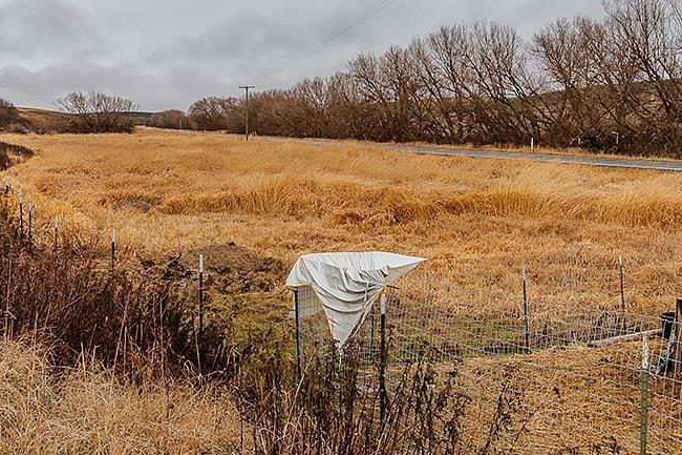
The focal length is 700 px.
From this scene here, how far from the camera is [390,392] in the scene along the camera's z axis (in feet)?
21.9

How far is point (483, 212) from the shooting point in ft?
67.0

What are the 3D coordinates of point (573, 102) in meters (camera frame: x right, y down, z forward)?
(15.62, -8.40, 45.37)

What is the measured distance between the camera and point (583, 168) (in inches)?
1102

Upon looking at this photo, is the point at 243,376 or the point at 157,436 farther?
the point at 243,376

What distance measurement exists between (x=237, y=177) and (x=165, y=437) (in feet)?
78.0

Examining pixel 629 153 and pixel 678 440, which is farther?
pixel 629 153

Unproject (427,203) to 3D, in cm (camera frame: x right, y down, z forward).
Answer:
(262, -77, 2058)

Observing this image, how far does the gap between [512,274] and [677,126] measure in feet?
96.6

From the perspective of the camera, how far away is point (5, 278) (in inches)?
275

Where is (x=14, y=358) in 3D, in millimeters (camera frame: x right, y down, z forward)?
(-2311, 910, 5332)

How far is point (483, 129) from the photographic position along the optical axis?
56591 mm

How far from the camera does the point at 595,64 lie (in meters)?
42.9

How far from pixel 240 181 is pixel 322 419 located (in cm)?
2141

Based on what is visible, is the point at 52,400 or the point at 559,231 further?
the point at 559,231

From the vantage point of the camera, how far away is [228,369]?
21.0 feet

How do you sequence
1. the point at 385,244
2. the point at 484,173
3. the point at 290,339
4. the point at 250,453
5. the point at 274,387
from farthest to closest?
the point at 484,173
the point at 385,244
the point at 290,339
the point at 274,387
the point at 250,453

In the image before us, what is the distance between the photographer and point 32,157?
140ft

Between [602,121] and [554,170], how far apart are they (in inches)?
716

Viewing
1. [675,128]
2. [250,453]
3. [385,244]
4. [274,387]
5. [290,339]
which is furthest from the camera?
[675,128]

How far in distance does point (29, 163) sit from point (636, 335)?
3452 cm

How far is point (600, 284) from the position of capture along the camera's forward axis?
12716mm

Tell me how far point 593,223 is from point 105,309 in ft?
48.6
